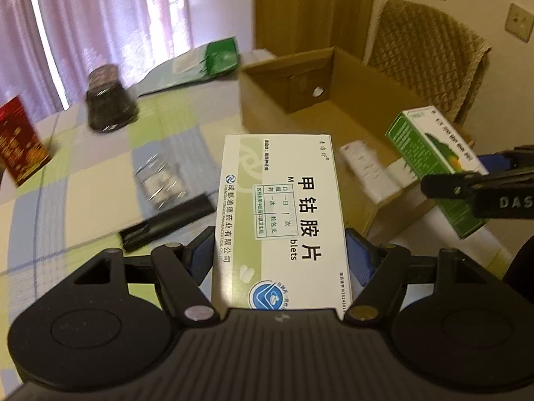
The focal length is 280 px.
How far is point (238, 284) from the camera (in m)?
0.124
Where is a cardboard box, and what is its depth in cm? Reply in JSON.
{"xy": [281, 250], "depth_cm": 13.5}
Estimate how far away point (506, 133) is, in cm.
65.8
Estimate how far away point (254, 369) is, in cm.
4.3
